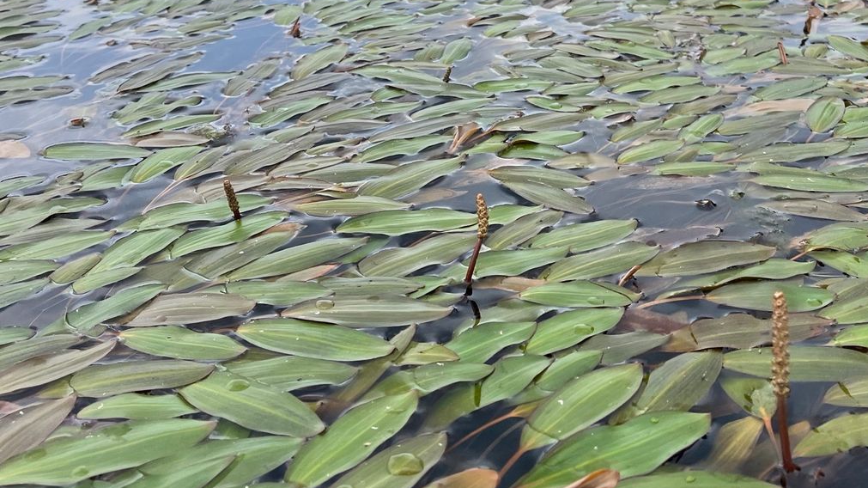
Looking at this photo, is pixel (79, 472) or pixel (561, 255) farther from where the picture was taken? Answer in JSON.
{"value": "pixel (561, 255)"}
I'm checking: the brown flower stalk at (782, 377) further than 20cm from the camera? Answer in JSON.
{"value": true}
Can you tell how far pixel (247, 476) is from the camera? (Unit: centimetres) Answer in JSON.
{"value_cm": 45.9}
